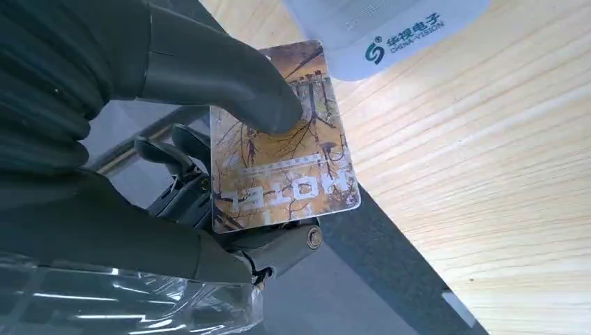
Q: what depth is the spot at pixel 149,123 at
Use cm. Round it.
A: 97
